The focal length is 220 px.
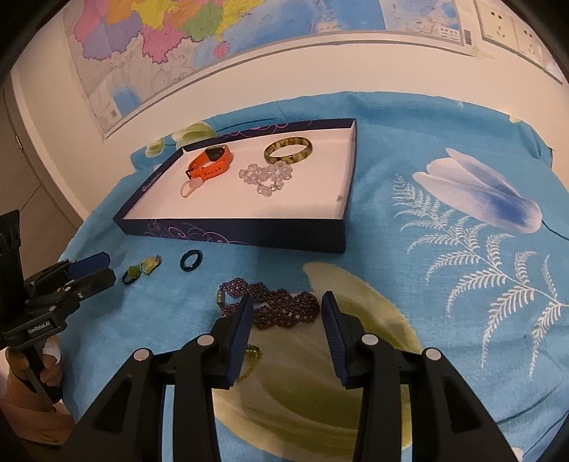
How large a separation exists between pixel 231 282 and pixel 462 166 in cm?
26.4

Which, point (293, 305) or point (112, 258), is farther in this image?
point (112, 258)

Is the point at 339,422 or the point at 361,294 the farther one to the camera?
the point at 361,294

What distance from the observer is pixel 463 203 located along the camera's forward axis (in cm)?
14.2

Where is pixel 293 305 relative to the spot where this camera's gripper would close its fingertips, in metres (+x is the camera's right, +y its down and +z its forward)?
(0.004, 0.000, 0.001)

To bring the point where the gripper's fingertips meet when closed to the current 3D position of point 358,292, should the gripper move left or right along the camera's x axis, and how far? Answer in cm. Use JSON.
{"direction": "right", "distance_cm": 4.3}

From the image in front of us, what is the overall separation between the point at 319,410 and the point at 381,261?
0.10 meters

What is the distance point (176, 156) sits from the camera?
12.88 inches

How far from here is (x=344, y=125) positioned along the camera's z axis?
23.7 cm

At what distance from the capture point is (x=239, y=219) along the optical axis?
14.8 centimetres

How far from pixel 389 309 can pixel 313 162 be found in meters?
0.18

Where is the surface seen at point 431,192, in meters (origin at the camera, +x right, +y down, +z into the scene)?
(0.130, -0.048, 0.160)

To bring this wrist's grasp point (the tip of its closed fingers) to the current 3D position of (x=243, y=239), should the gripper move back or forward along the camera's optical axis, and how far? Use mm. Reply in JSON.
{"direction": "forward", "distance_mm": 38}

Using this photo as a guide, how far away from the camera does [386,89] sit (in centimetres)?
25.7

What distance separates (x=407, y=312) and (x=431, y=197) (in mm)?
110

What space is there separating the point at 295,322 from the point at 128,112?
62.8 centimetres

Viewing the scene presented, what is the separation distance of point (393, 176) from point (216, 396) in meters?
0.23

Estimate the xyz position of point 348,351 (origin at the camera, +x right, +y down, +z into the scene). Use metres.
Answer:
(0.023, 0.039, 0.072)

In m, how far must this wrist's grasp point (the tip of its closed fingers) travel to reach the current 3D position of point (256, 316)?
0.02

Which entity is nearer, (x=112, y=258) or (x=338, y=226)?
(x=338, y=226)

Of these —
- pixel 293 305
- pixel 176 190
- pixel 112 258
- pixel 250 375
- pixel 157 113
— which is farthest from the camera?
pixel 157 113

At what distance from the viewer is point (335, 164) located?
0.719 feet

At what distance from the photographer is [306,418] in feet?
0.28

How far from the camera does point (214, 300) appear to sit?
14.9 centimetres

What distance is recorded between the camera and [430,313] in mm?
102

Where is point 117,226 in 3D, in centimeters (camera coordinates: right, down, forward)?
(-27.5, -3.2, 27.8)

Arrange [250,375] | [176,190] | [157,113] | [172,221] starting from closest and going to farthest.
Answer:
[250,375] < [172,221] < [176,190] < [157,113]
